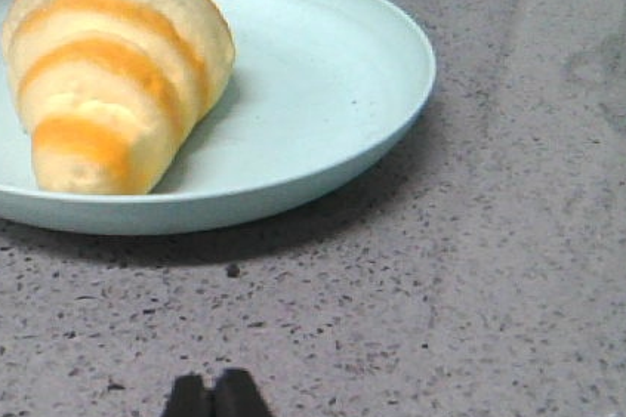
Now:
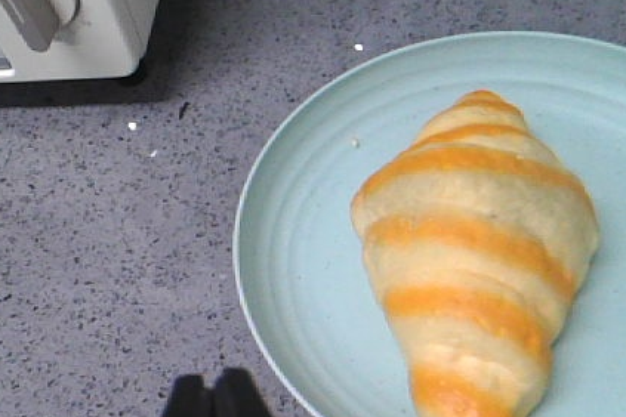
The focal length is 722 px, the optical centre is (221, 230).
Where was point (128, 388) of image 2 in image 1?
out of view
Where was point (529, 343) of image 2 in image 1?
[150, 86]
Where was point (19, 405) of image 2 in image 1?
out of view
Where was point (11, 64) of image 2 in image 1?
out of view
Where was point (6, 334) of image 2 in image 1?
out of view
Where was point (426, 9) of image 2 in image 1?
out of view
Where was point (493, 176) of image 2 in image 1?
out of view
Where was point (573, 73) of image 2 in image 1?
out of view
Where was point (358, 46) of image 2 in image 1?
out of view
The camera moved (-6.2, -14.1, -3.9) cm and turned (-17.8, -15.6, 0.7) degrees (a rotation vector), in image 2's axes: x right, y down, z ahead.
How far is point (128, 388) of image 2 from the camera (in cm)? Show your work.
In image 1: out of view, so can't triangulate
Estimated depth ≈ 28.5 cm
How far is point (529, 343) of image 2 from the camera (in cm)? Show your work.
In image 1: (150, 86)
Lens distortion: small
Corrected for the turn = (150, 86) rotated by (17.8, 15.6, -0.7) degrees = (350, -176)
Parallax in y = -176 - 343 = -519 px
Pixels from centre = -176 - 230 = -406 px
Depth = (focal length × move down - pixels from centre × move ahead) / parallax = (722 × (-14.1) - (-406) × (-3.9)) / (-519) = (-10180.2 - 1583.4) / (-519) = -11763.6 / (-519) = 22.7 cm
